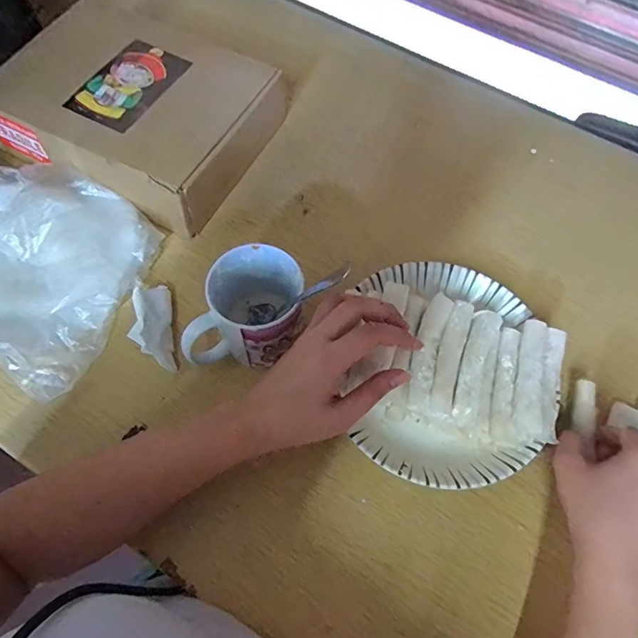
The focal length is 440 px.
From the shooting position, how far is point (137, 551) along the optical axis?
1.139 feet

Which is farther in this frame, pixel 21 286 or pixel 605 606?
pixel 21 286

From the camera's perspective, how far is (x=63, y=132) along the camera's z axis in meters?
0.455

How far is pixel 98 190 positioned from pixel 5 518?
1.063 ft

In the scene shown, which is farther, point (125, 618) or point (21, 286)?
point (21, 286)

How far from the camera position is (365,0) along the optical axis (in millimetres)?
1337

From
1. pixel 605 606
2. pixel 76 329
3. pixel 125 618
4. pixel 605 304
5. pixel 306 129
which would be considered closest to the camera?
pixel 125 618

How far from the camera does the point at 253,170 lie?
1.741ft

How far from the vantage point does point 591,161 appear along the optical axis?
55.4 cm

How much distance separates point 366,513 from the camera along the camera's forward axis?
377 mm

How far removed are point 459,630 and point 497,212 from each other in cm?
43.2

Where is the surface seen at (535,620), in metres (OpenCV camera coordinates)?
(0.173, 0.241, 0.345)

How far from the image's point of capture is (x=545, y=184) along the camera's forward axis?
547 millimetres

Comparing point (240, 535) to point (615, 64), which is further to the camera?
point (615, 64)

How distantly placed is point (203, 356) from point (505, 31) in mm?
1094

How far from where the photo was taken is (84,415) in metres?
0.401

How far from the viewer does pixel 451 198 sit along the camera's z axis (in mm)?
544

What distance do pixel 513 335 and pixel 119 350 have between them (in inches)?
14.75

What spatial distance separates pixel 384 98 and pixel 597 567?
577 mm

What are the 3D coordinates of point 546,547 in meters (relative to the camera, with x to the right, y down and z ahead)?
(0.194, 0.194, 0.369)

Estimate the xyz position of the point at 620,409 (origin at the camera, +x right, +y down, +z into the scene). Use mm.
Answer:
(289, 87, 421)

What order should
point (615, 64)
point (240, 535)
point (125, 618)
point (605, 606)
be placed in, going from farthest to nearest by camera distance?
point (615, 64) > point (240, 535) > point (605, 606) > point (125, 618)

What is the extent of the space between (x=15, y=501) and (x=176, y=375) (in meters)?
0.158
